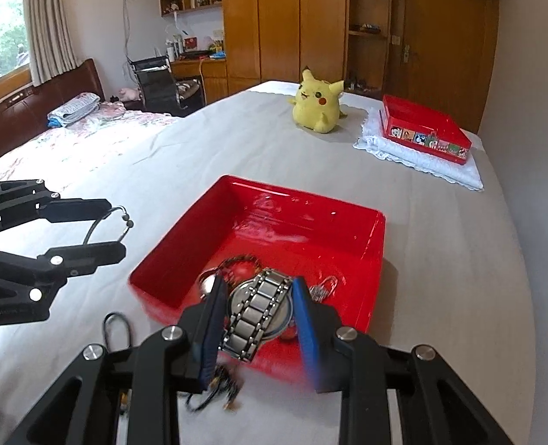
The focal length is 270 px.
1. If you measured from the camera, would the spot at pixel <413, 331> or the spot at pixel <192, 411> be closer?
The spot at pixel <192, 411>.
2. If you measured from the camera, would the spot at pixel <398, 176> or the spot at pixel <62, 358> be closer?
The spot at pixel <62, 358>.
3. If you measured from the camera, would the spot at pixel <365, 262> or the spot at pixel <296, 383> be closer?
The spot at pixel <296, 383>.
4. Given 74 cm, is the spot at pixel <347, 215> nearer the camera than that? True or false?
True.
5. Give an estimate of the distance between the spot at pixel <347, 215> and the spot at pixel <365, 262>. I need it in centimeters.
7 cm.
